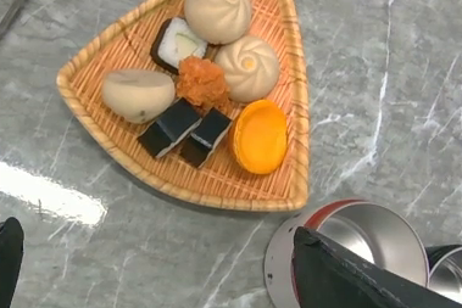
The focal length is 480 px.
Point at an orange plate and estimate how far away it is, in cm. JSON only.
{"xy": [221, 184], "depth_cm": 41.6}
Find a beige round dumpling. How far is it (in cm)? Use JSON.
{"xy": [218, 10], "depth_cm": 38.6}
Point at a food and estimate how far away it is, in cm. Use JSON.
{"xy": [137, 95], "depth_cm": 36.1}
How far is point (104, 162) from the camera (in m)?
0.415
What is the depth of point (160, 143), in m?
0.387
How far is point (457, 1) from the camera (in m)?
0.538
